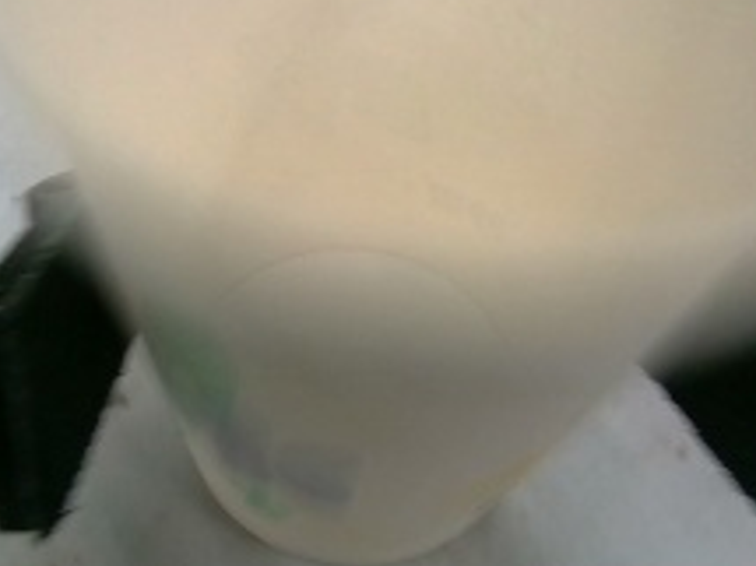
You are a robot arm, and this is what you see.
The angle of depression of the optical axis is 57 deg.
